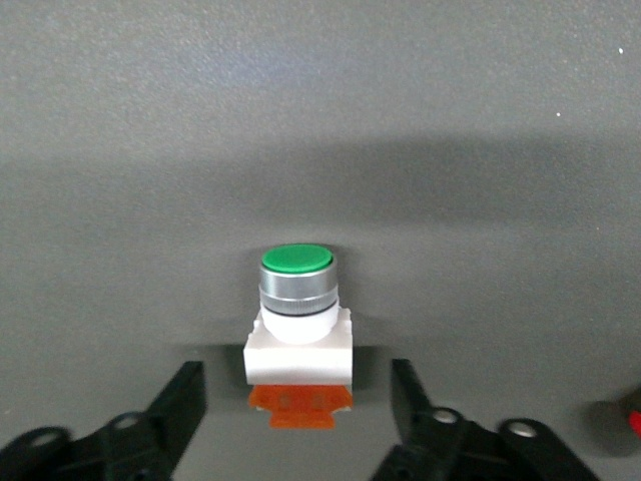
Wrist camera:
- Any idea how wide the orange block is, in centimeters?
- 1.6 centimeters
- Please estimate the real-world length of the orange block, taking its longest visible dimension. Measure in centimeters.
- 3.6 centimeters
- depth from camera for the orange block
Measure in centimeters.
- 13.8 centimeters
